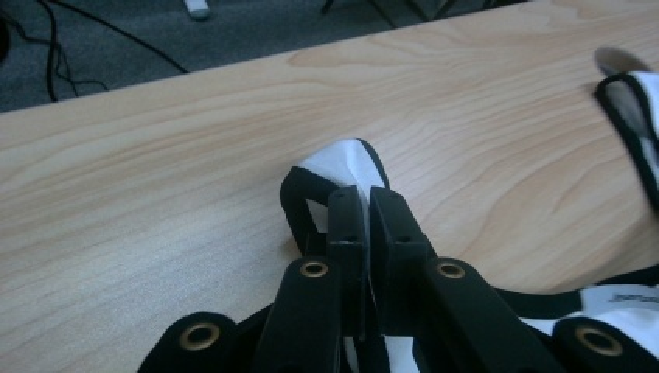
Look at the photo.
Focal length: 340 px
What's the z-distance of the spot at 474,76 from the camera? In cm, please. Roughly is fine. 21 centimetres
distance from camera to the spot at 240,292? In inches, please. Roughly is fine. 5 inches
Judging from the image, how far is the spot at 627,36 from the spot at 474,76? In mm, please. 164 millimetres
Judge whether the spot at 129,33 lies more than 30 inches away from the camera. yes
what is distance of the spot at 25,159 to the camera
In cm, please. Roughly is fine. 14 centimetres
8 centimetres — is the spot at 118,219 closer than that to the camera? no
